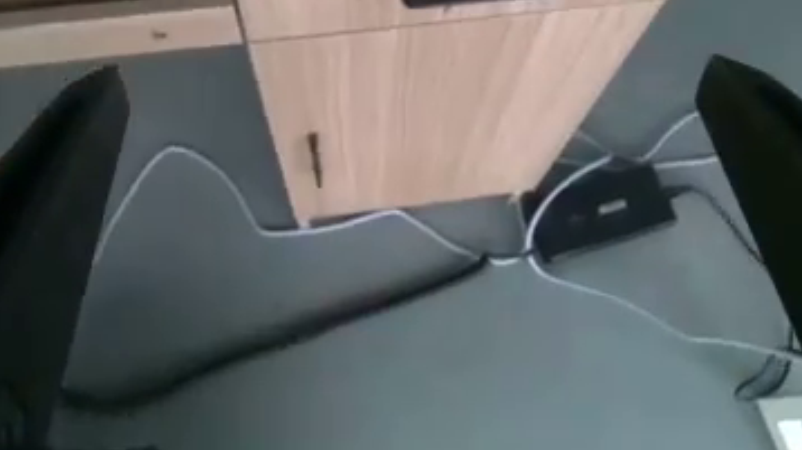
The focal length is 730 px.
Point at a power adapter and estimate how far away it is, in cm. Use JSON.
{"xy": [614, 207], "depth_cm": 109.4}
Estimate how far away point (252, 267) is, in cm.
105.1
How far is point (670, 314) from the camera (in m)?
1.076
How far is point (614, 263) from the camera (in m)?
1.092
